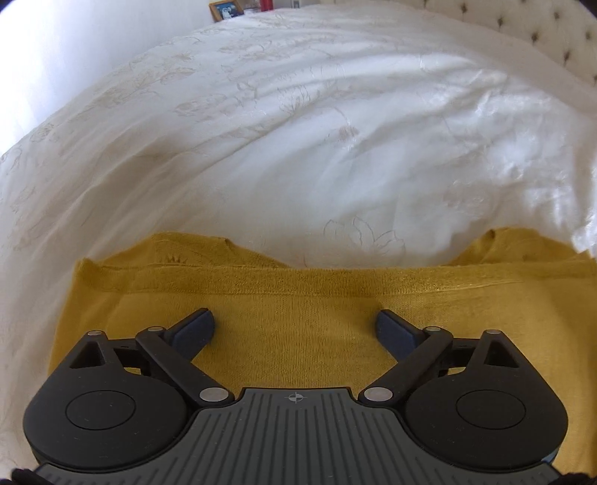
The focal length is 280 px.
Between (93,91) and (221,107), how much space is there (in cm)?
38.5

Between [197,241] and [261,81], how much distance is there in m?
0.258

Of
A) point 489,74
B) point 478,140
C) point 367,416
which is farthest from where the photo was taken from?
point 489,74

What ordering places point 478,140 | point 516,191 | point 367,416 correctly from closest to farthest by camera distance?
point 367,416 → point 516,191 → point 478,140

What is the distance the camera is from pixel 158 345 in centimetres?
8.2

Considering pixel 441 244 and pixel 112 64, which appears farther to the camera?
pixel 112 64

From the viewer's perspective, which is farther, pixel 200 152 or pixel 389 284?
pixel 200 152

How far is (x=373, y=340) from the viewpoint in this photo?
0.142m

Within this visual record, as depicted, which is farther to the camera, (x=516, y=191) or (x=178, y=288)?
(x=516, y=191)

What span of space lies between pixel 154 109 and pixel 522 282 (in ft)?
1.463

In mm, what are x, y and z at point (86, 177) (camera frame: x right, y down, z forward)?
(-237, -82, 243)

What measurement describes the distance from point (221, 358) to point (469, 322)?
14.6 cm

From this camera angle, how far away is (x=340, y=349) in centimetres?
14.1

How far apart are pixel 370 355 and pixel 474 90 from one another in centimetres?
41.7

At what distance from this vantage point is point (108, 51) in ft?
2.639

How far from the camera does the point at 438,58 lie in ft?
1.150

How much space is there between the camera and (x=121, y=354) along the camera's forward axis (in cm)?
7.9

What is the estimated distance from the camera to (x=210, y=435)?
0.151ft

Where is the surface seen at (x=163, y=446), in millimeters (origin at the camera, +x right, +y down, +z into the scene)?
(-27, 40, 41)

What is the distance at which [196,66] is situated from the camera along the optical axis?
0.390 m

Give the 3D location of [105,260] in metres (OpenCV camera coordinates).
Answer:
(-0.148, 0.009, 0.180)

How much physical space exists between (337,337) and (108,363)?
0.373 feet

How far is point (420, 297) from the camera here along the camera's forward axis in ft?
0.500
